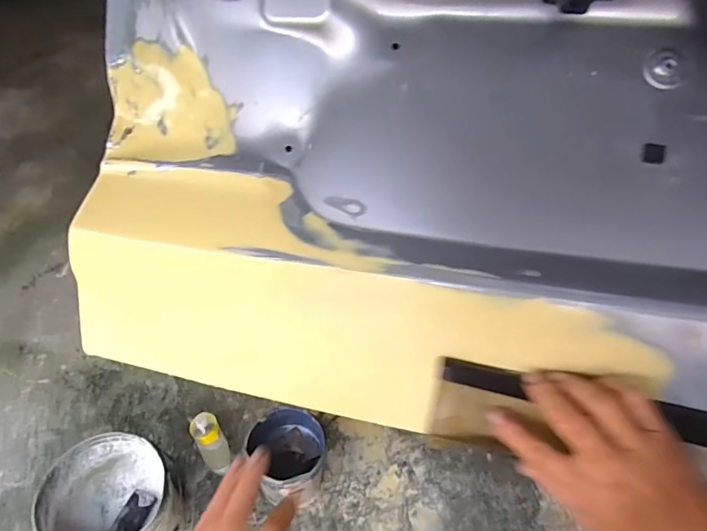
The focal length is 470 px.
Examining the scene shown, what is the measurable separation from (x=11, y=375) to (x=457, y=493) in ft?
5.333

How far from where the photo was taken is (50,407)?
1670mm

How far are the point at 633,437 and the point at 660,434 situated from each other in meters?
0.019

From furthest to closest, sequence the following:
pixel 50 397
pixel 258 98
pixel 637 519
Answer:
pixel 50 397
pixel 258 98
pixel 637 519

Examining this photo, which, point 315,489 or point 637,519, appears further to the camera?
point 315,489

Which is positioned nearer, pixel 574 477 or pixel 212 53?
pixel 574 477

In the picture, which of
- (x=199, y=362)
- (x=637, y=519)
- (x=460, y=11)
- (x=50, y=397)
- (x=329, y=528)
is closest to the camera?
(x=637, y=519)

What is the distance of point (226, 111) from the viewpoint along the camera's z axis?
1.526ft

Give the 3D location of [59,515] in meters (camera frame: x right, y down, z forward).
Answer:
(-0.748, 0.634, 1.194)

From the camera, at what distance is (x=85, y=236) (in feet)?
1.618

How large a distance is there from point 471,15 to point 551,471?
37.4 cm

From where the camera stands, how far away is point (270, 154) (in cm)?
45.2

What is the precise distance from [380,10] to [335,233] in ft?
0.652

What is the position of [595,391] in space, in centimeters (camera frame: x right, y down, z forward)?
(17.6, 9.2, 34.2)

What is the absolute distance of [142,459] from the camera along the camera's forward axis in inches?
51.30

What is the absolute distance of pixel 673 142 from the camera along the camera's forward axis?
390 mm

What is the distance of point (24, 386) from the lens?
5.608 ft

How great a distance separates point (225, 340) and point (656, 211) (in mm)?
450

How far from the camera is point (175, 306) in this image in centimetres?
53.4

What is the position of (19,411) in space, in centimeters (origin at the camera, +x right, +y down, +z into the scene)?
(-117.2, 51.4, 165.1)

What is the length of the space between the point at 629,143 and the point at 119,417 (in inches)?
68.50

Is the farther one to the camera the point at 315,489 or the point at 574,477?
the point at 315,489

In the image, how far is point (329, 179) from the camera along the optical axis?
442 millimetres
